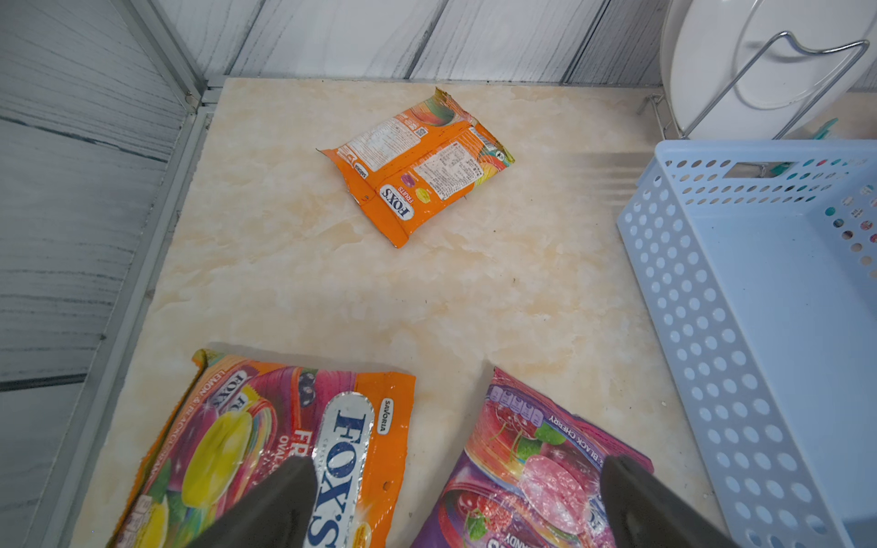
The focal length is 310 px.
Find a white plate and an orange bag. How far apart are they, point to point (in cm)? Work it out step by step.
White plate: pixel (714, 50), depth ≈ 27.0 cm
Orange bag: pixel (418, 162), depth ≈ 31.0 cm
Difference in the image plane ≈ 27.5 cm
Depth difference = 31.0 - 27.0 = 4.0 cm
Distance = √(difference in the image plane² + depth difference²) = √(27.5² + 4.0²) = 27.8 cm
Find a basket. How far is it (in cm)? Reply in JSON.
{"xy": [747, 221], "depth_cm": 33.2}
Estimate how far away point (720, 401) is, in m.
0.218
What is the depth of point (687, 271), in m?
0.236
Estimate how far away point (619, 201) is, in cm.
33.5
